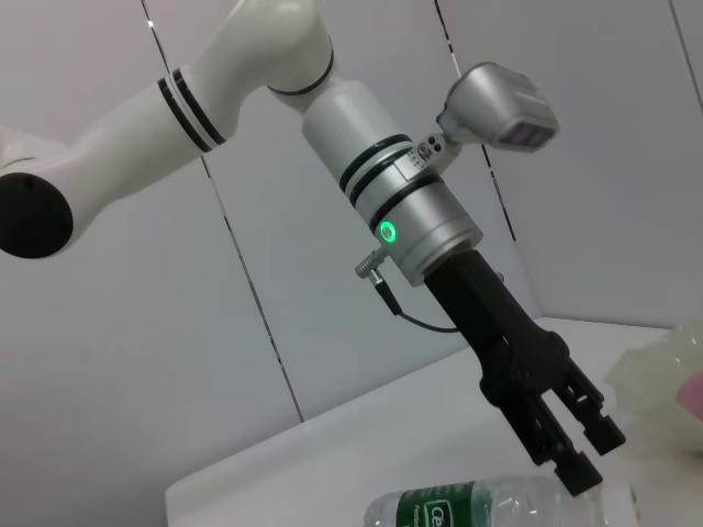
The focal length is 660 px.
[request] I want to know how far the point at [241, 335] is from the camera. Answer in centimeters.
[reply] Somewhere near 91.7 centimeters.
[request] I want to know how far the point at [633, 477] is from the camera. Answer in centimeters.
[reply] Somewhere near 49.6 centimeters.
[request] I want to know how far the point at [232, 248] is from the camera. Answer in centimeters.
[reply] Somewhere near 91.1 centimeters.
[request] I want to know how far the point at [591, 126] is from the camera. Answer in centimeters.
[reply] Somewhere near 77.5 centimeters.
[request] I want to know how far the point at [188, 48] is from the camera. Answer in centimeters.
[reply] Somewhere near 89.5 centimeters.
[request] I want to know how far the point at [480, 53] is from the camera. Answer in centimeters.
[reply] Somewhere near 92.2 centimeters.
